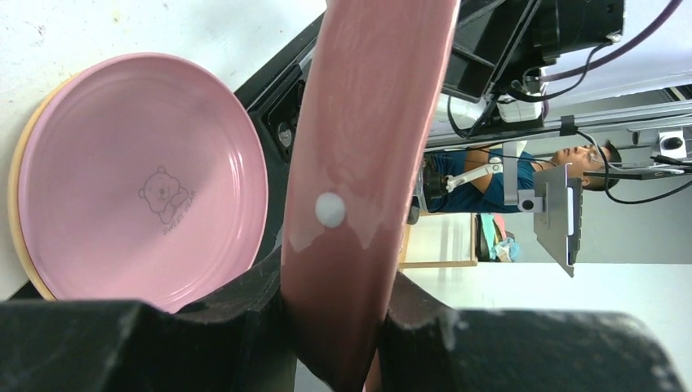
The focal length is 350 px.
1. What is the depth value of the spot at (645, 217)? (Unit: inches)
99.7in
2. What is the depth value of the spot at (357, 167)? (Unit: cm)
6.8cm
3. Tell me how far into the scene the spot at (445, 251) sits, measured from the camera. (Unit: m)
2.717m
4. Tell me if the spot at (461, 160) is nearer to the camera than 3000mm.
Yep
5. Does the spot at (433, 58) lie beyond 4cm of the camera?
Yep
